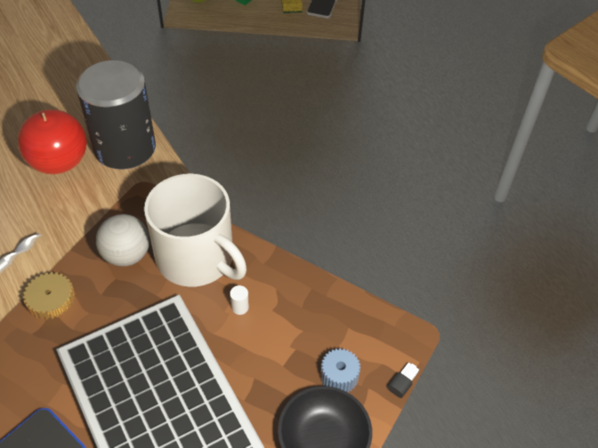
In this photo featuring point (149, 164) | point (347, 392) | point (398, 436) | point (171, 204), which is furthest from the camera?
point (398, 436)

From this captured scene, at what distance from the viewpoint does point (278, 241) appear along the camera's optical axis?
1.763 metres

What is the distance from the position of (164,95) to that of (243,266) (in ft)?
4.615

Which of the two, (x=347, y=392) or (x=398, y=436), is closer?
(x=347, y=392)

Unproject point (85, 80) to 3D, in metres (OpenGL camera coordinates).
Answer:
(-0.233, 0.157, -0.820)

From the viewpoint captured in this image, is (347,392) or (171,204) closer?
(347,392)

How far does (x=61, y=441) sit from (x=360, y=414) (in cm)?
27.2

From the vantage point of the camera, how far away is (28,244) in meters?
0.810

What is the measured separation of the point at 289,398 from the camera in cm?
71.5

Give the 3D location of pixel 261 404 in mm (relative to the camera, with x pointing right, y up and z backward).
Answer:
(-36, -172, -711)

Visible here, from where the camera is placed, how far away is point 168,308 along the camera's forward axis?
0.753 m

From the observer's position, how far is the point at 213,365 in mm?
719

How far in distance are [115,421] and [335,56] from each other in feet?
5.440

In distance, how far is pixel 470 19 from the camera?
2296mm

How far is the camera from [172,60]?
2.142 metres

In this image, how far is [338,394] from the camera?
0.699 meters

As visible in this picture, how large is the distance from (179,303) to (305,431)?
0.182 m

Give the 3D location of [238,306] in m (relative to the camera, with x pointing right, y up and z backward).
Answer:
(-0.061, -0.083, -0.757)

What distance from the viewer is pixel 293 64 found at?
2.147m

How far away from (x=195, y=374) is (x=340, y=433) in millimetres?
146

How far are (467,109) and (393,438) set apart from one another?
97.3 cm

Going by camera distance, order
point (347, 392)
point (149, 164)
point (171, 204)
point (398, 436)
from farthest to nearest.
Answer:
1. point (398, 436)
2. point (149, 164)
3. point (171, 204)
4. point (347, 392)
